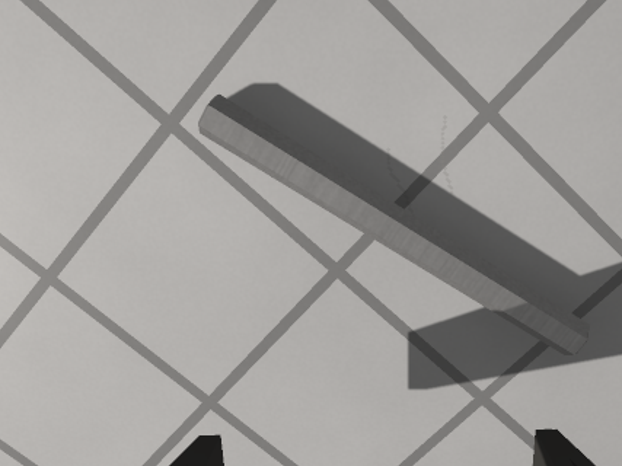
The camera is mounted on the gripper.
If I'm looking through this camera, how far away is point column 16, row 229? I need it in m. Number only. 0.132
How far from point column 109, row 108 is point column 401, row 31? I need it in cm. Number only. 5.4
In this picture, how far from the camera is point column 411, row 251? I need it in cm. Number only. 11.6
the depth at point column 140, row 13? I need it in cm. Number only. 11.8
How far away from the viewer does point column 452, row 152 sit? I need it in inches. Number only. 4.6
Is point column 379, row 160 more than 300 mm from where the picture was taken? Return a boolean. false
